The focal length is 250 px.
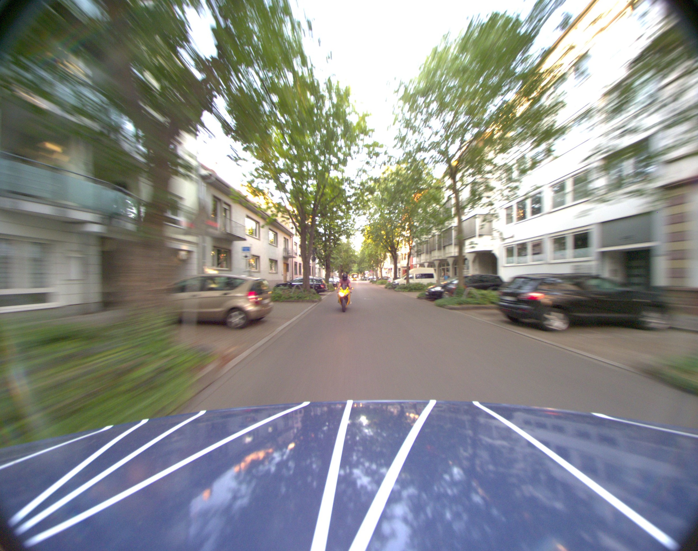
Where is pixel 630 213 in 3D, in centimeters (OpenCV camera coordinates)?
(1120, -260, 980)

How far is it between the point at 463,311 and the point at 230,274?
15.3 meters

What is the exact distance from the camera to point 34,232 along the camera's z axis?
677cm

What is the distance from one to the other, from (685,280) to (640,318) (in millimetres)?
3804

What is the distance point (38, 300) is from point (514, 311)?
13.7m

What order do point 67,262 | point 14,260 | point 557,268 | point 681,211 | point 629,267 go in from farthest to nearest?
1. point 557,268
2. point 629,267
3. point 681,211
4. point 67,262
5. point 14,260

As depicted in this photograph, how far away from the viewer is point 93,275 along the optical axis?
8.28 metres

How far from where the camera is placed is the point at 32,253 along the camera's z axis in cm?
693

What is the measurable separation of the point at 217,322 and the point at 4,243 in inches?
212

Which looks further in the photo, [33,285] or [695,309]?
[695,309]

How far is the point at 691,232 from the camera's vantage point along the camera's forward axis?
26.2 feet

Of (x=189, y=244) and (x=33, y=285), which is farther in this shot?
(x=33, y=285)

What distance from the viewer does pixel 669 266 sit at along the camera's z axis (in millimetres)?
8517

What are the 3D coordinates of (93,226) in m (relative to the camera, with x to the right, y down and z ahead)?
(-7.87, -1.58, 7.52)

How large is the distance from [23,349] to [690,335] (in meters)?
13.3

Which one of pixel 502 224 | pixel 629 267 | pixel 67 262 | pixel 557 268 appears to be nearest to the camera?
pixel 67 262

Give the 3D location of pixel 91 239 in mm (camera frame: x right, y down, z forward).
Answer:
(-8702, -1291, 8248)

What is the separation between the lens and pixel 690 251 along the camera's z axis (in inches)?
315

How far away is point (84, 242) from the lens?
7.95 meters

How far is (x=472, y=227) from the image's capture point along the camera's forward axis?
20231 millimetres

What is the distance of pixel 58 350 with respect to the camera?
3000 millimetres

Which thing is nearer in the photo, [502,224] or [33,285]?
[33,285]

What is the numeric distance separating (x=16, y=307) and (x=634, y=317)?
16478mm
